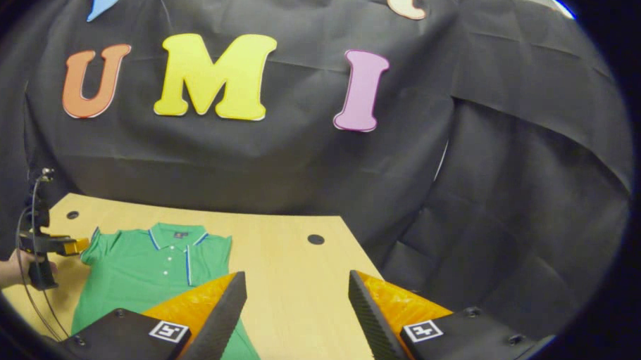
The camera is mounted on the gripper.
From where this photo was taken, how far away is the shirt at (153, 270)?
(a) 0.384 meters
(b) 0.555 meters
(a) 0.384 meters
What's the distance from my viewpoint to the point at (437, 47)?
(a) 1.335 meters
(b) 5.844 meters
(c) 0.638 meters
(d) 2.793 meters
(c) 0.638 meters
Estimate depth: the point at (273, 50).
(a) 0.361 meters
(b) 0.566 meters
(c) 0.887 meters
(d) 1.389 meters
(b) 0.566 meters
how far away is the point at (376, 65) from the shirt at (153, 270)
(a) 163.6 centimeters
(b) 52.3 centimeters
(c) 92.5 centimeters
(c) 92.5 centimeters
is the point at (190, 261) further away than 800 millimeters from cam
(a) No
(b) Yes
(a) No
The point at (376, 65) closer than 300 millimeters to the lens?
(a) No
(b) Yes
(a) No
